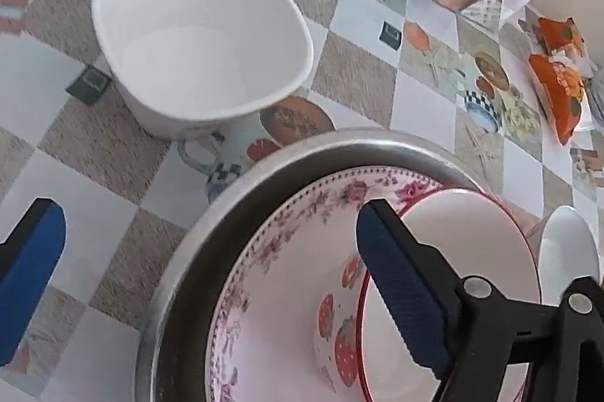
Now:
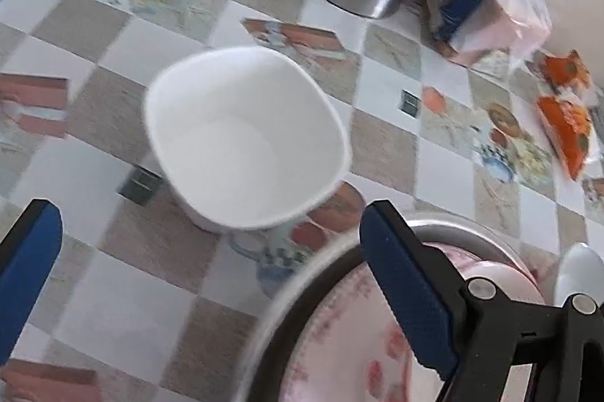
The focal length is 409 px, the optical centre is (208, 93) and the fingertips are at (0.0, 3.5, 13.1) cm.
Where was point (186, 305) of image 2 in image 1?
[126, 218]
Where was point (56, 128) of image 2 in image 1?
[12, 26]
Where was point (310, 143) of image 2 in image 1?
[272, 45]
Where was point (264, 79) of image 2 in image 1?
out of view
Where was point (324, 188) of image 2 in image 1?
[283, 89]
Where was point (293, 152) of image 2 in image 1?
[255, 57]
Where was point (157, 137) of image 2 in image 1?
[103, 26]
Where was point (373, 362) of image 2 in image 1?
[326, 296]
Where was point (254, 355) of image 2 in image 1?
[179, 272]
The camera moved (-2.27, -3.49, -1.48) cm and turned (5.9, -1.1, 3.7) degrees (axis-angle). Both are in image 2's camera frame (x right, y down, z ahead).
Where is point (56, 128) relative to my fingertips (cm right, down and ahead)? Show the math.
Same point in image 1: (12, 26)
Lens distortion: too large to triangulate
Estimated depth ≈ 26.8 cm
Right of the camera ≈ -10.5 cm
Down from the camera ≈ 2.5 cm
Offset = (right, down, depth) - fingertips = (-10.5, 2.5, 26.8) - (0.0, 3.5, 13.1) = (-10.5, -1.0, 13.7) cm
If I closed now, would that point be between the fingertips? no
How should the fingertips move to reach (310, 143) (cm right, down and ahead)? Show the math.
Same point in image 1: (272, 45)
Lens distortion: small
Corrected for the turn = (272, 45) rotated by (-5.9, 1.1, -3.7) degrees = (278, 83)
Disparity in y = 83 - 143 = -60 px
Pixels from centre = 83 - 93 = -10 px
Depth = (focal length * move down - pixels from centre * move ahead) / disparity = (409 * (-3.49) - (-10) * (-1.48)) / (-60) = (-1427.41 - 14.8) / (-60) = -1442.21 / (-60) = 24.0 cm
Right of the camera ≈ 6.2 cm
Down from the camera ≈ 3.0 cm
Offset = (right, down, depth) - fingertips = (6.2, 3.0, 24.0) - (0.0, 3.5, 13.1) = (6.2, -0.5, 10.9) cm
If I closed now, would that point be between the fingertips? no
